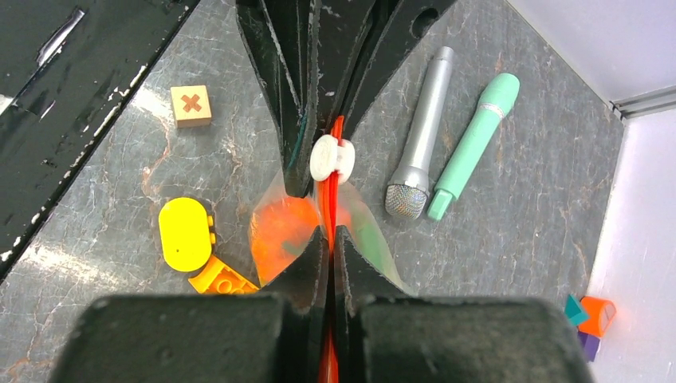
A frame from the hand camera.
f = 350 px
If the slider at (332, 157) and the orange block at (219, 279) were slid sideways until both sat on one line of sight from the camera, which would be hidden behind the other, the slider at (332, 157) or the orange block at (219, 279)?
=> the orange block
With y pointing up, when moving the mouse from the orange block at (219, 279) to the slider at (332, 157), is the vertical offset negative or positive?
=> positive
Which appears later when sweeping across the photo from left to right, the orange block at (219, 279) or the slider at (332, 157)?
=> the slider
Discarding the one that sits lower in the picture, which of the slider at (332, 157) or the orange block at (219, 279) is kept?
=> the slider
